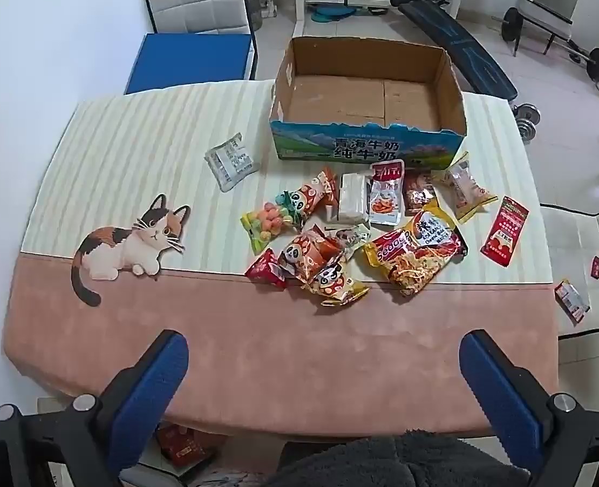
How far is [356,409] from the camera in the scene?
44.6cm

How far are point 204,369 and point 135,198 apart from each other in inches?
14.40

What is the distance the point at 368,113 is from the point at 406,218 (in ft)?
0.79

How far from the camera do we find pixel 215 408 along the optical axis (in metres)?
0.47

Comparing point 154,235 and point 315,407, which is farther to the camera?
point 154,235

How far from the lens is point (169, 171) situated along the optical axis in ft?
2.08

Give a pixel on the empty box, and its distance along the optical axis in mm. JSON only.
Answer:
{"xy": [368, 137], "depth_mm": 522}

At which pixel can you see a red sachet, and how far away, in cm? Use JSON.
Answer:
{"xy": [505, 231], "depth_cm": 52.3}

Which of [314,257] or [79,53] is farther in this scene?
[79,53]

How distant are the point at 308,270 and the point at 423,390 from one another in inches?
10.09

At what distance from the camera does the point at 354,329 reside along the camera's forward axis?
1.612ft

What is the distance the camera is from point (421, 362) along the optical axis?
0.46 meters

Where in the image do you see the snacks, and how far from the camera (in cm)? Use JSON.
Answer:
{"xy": [352, 236], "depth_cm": 51.6}

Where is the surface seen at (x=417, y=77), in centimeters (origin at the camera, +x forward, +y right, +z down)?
(64.0, 26.1, -37.1)

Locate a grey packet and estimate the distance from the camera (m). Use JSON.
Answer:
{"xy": [232, 161], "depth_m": 0.600}

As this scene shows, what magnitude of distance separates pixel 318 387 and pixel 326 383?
1.4 centimetres

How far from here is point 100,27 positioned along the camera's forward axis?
0.75m

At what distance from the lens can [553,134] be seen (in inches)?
55.98

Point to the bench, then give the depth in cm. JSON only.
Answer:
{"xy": [265, 370], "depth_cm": 48.2}

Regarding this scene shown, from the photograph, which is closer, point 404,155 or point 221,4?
point 404,155

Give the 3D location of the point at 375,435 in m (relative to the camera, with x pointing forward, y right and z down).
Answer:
(0.428, 0.109, 0.290)

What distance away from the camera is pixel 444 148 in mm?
514
